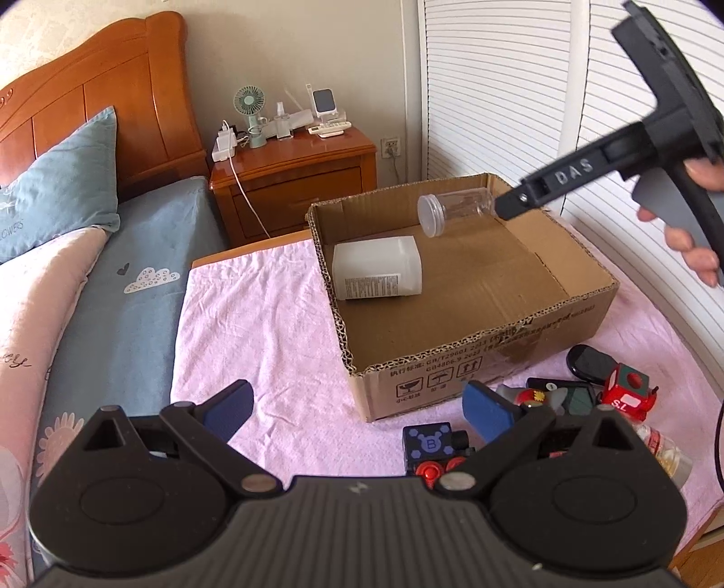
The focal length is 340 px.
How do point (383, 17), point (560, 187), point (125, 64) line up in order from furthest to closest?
point (383, 17) → point (125, 64) → point (560, 187)

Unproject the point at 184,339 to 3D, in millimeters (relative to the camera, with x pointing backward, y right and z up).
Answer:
(-341, -194, -40)

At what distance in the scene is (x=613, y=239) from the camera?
20.46 inches

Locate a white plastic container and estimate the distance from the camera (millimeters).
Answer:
(378, 267), 310 millimeters

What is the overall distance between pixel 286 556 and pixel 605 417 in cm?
8.4

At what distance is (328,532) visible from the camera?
43 mm

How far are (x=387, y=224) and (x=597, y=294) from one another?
0.268 m

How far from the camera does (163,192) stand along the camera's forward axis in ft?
2.806

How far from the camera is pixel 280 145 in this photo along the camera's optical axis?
0.932 m

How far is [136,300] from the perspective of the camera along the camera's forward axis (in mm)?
528

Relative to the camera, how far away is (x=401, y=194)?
0.400 metres

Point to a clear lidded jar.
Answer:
(454, 211)

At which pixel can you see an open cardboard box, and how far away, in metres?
[492, 362], 0.243 metres

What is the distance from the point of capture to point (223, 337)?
34.1 cm

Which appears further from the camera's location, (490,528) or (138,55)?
(138,55)

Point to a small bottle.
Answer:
(663, 452)

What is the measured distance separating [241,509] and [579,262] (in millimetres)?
344

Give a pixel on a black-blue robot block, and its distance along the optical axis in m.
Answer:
(430,445), 0.217 m

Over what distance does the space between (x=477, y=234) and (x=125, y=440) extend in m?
0.418

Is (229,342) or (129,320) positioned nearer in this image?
(229,342)

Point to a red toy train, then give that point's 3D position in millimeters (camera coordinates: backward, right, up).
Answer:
(626, 393), at (-199, 213, -72)

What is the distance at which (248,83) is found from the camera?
94.8cm

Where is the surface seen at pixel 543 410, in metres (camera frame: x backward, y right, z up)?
(-0.088, 0.056, -0.032)
